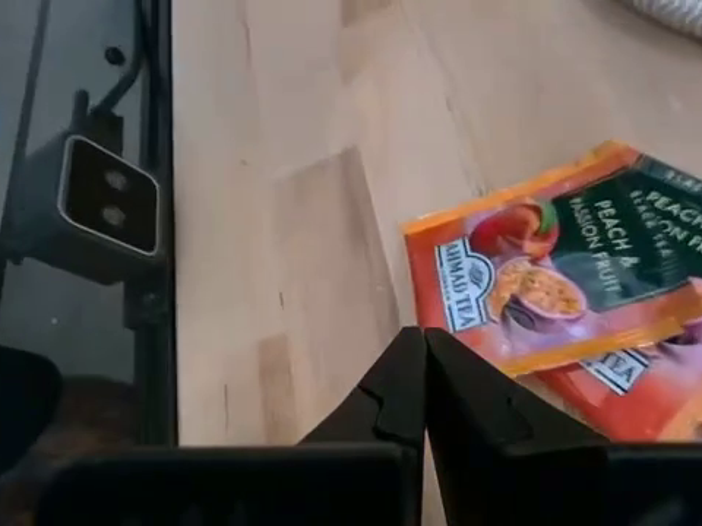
the surface at 252,332 distance from lens: 0.18 m
distance between the surface at 141,225 and the surface at 594,263: 0.17 m
foreground pick, the surface at 322,326 vs the surface at 195,209: the surface at 322,326
the surface at 594,263 compared to the surface at 141,225, nearer: the surface at 594,263
depth to the surface at 677,24: 0.15 m
